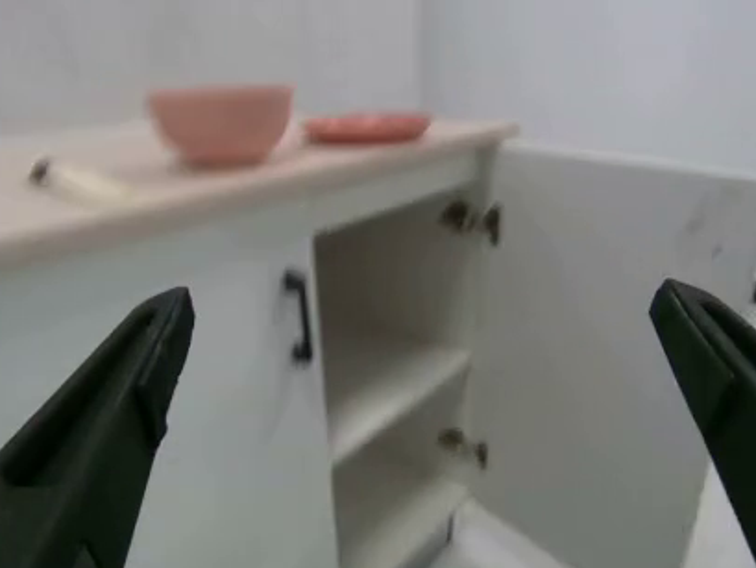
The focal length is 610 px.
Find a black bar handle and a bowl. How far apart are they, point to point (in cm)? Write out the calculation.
Black bar handle: at (294, 278), depth ≈ 63.9 cm
Bowl: at (220, 121), depth ≈ 56.9 cm
Offset in the image plane ≈ 15.2 cm
Depth offset = 63.9 − 56.9 = 7.0 cm
Straight-line distance = √(offset in the image plane² + depth offset²) = √(15.2² + 7.0²) = 16.7 cm
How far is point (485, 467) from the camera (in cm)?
109.2
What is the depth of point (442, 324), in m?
1.035
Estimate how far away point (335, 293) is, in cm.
114.7
